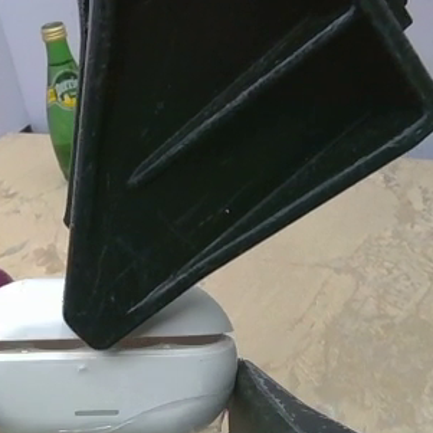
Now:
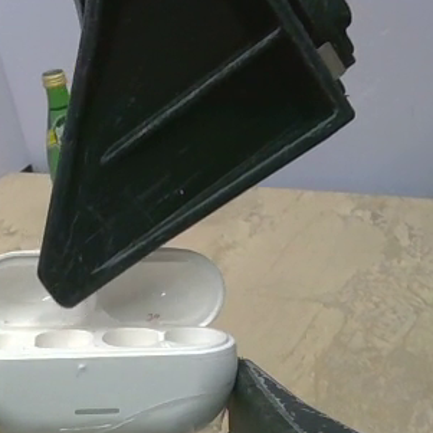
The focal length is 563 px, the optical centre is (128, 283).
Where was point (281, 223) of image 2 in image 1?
hidden
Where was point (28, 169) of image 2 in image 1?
[27, 129]
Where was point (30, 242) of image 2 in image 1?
[30, 205]
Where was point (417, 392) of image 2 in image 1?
[432, 361]
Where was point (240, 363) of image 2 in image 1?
on the gripper
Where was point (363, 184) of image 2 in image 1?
hidden
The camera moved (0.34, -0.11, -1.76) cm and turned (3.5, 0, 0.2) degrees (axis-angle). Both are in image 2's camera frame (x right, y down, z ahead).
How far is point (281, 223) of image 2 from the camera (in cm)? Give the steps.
Match in image 1: hidden, so can't triangulate
Depth: about 63.5 cm
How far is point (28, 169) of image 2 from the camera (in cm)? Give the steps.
Match in image 1: (27, 129)
Lens distortion: small
With the camera's turn undone = (27, 129) rotated by (-3.5, 0, -0.2) degrees = (28, 166)
Parallax in y = 166 - 169 = -3 px, too small to triangulate
Depth: about 99.3 cm
